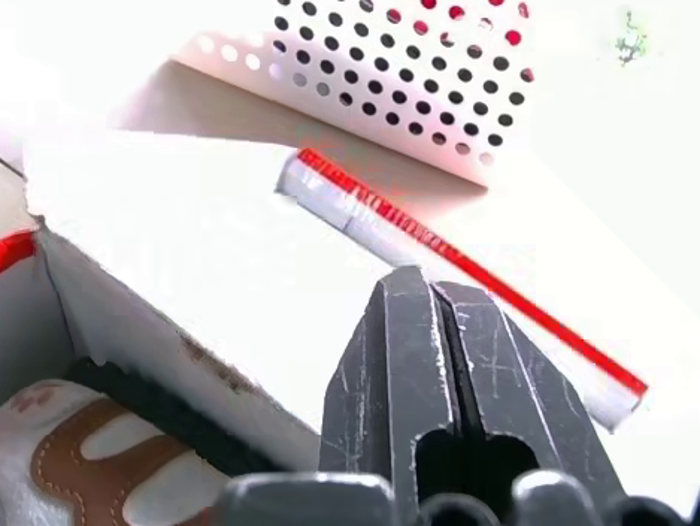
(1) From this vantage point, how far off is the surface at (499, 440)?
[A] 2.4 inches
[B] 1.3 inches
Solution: A
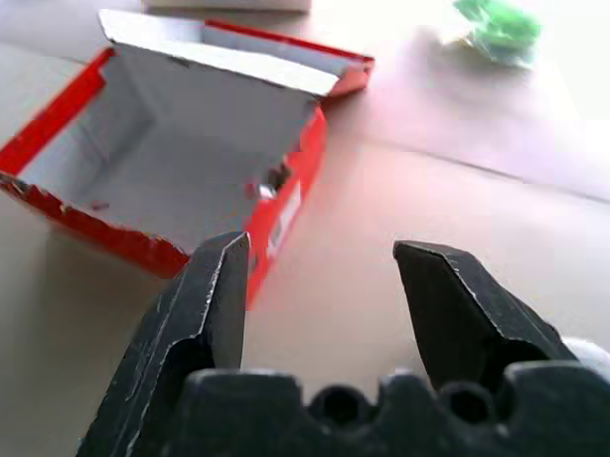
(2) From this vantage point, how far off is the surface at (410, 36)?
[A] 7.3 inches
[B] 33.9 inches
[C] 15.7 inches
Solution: C
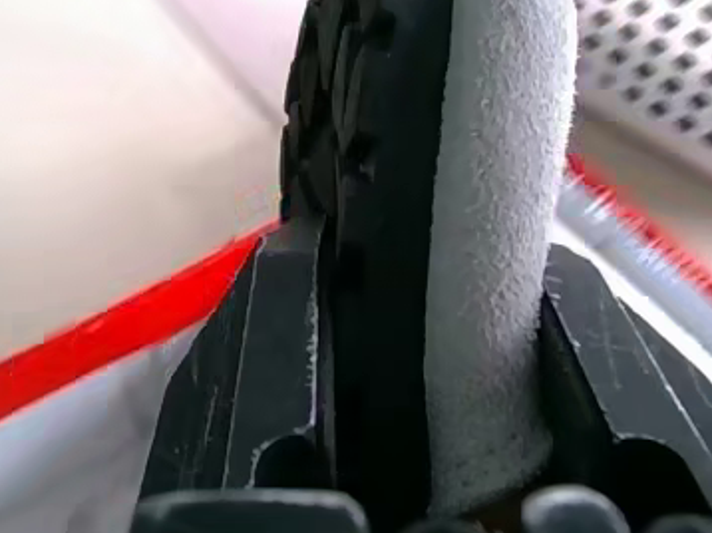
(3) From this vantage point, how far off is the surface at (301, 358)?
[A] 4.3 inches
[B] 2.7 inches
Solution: B
